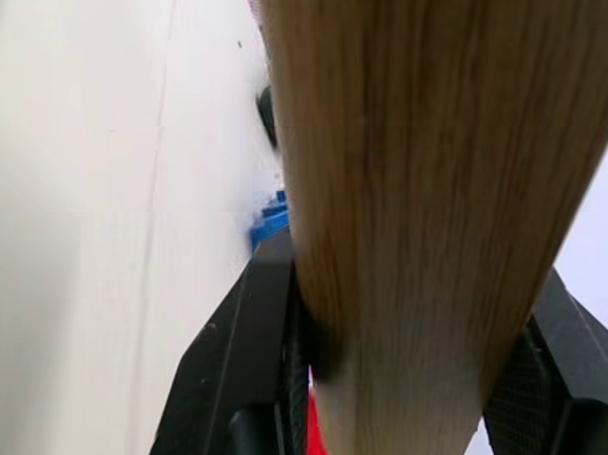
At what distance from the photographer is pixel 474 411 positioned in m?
0.08

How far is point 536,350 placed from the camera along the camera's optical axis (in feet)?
0.21

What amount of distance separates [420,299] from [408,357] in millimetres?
12

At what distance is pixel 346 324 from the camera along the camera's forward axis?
0.222 feet

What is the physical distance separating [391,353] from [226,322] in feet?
0.07

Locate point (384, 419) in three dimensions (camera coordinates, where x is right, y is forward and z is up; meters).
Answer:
(0.013, 0.087, -0.031)

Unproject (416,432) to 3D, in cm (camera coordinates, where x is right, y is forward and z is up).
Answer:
(1.9, 9.0, -3.4)

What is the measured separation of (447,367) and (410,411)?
16 millimetres

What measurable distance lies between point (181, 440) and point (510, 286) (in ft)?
0.13

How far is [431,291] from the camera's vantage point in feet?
0.20

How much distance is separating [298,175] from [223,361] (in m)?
0.03

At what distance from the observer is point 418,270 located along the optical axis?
0.194 feet

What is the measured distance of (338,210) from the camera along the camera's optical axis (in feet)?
0.18

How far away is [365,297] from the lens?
0.207 feet

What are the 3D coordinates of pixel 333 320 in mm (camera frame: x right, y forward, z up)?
(4, 68, -12)

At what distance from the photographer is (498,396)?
0.243 ft

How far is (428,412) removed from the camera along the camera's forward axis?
3.27 inches
